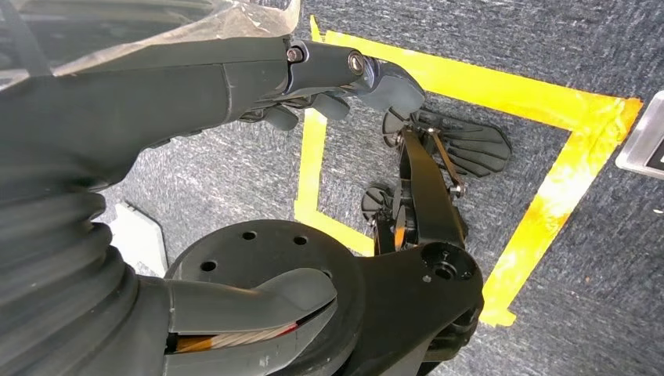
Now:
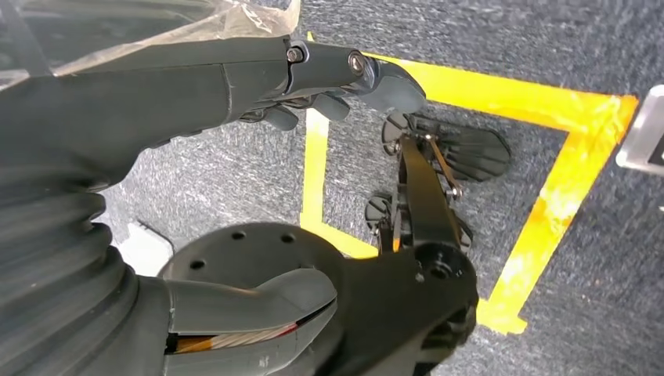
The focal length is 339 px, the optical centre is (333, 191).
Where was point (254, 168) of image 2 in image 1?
[249, 153]
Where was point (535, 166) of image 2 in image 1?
[536, 164]
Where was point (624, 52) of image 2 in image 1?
[633, 54]
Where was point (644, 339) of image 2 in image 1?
[627, 335]
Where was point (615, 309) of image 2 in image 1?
[603, 306]
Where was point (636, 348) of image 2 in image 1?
[619, 343]
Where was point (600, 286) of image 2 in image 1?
[589, 283]
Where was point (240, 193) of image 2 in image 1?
[234, 177]
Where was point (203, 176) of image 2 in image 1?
[195, 159]
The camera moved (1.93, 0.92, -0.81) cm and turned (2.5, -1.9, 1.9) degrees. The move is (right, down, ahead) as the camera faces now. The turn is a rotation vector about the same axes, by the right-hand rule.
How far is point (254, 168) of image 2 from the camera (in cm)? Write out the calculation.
Same point in image 1: (249, 153)
Lens distortion: small
Corrected for the turn = (249, 153) rotated by (-2.5, 1.9, -1.9) degrees = (260, 171)
Parallax in x = 260 − 254 = 6 px, too small to triangulate
Depth by eye ≈ 100.4 cm
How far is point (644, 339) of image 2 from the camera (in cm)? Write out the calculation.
Same point in image 1: (627, 335)
Lens distortion: small
Corrected for the turn = (627, 335) rotated by (-2.5, 1.9, -1.9) degrees = (659, 347)
Parallax in x = 659 − 644 = 15 px
Pixels from centre = 659 − 333 = 326 px
Depth = (focal length × move right − pixels from centre × move ahead) / parallax = (339 × 1.93 − 326 × (-0.81)) / 15 = (654.27 − (-264.06)) / 15 = 918.33 / 15 = 61.2 cm
